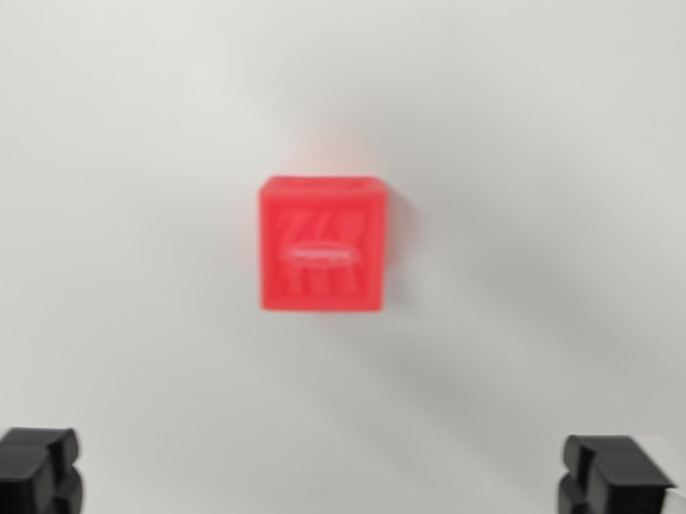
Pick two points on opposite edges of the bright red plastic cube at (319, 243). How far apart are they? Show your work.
Actual span: about 5.2 cm
Edge pixels: (262, 243), (384, 243)
Span in the image = 384 - 262 = 122 px
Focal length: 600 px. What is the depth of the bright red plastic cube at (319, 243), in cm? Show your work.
Depth = focal length * actual span / span in the image = 600 * 5.2 / 122 = 25.6 cm
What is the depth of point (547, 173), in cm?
30.4
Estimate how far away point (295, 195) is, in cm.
25.3
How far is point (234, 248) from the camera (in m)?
0.314
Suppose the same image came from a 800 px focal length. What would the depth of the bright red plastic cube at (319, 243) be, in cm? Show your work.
Depth = focal length * actual span / span in the image = 800 * 5.2 / 122 = 34.1 cm
